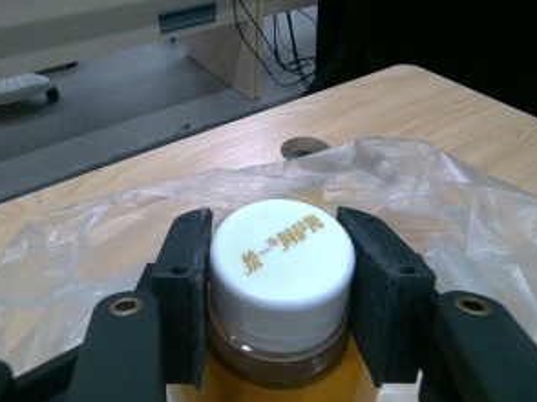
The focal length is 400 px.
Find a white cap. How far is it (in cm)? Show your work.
Location: (282, 245)
Endpoints: (214, 275), (351, 275)
Span in pixels = 351 - 214 = 137 px
Physical span ≈ 2.7 cm
Depth = focal length × physical span / span in pixels = 400 × 2.7 / 137 = 7.9 cm
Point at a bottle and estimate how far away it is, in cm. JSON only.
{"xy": [287, 388], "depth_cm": 8.0}
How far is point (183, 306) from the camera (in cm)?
7.2
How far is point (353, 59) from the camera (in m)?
1.334
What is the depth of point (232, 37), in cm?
156.4
